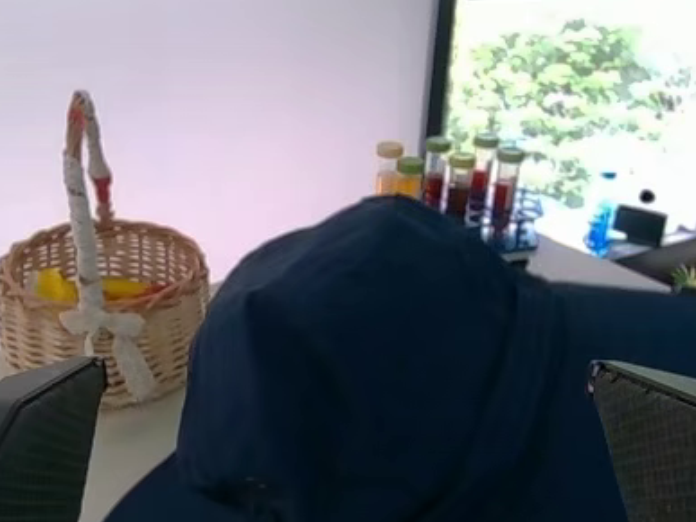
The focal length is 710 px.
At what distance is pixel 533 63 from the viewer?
4.809 feet

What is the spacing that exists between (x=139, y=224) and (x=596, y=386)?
65.5 cm

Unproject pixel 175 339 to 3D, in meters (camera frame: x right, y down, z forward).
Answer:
(-0.151, 0.068, 0.601)

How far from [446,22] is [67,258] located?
2.277ft

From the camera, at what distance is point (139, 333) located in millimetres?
576

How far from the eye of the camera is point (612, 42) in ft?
5.17

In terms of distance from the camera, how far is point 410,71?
3.653 feet

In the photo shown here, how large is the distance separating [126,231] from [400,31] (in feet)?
1.81

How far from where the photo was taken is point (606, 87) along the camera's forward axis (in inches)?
63.72

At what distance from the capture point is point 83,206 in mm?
532

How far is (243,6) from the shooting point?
0.89 m

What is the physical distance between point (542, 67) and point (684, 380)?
1.48 meters

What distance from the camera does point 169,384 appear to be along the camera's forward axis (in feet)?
2.00

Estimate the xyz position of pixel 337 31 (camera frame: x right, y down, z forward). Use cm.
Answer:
(-1.9, -30.9, 99.6)

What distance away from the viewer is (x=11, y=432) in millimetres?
70

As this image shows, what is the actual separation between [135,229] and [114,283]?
6.8 cm

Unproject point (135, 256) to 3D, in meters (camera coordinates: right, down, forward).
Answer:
(-0.219, -0.004, 0.714)
